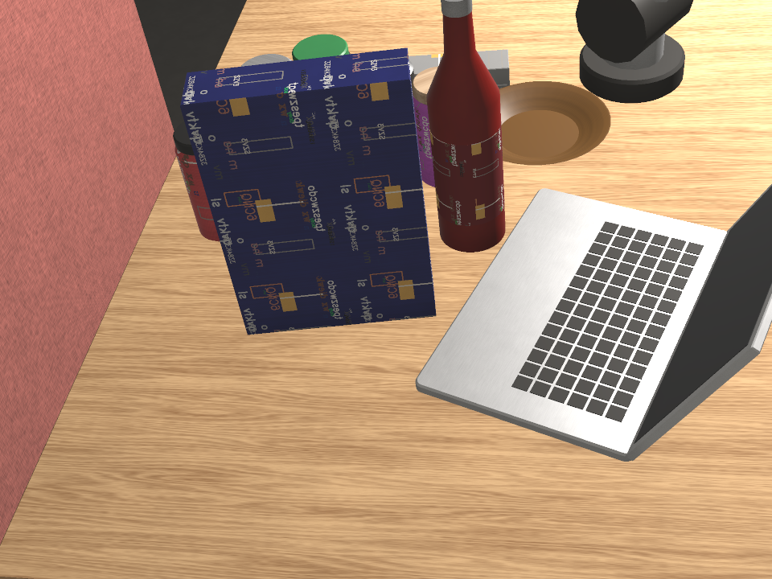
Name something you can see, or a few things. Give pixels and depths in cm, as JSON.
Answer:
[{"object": "box", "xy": [315, 188], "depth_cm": 99.0}, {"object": "laptop", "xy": [607, 322], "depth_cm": 106.7}]

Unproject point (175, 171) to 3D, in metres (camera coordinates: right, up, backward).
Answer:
(-0.273, 0.153, -1.355)

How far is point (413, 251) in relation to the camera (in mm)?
1049

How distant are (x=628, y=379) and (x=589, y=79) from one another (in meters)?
0.51

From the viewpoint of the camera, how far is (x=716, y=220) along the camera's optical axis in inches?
46.24

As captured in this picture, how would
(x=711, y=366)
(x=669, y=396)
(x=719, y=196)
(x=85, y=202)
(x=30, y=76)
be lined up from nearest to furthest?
(x=711, y=366)
(x=669, y=396)
(x=719, y=196)
(x=30, y=76)
(x=85, y=202)

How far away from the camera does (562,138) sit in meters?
1.31

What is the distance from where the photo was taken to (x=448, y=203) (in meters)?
1.14

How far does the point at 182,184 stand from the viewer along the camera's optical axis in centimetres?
133.3

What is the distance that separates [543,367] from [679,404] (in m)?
0.18

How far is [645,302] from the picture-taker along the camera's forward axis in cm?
107.9

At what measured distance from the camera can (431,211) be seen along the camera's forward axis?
4.073ft

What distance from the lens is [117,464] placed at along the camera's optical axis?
3.347 ft

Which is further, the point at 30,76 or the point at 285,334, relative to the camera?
the point at 30,76

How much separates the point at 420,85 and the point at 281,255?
28.3 cm

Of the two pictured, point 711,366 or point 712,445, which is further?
point 712,445

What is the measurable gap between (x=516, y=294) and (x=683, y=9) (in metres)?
0.48

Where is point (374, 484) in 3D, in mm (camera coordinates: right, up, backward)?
(-11, -181, -969)
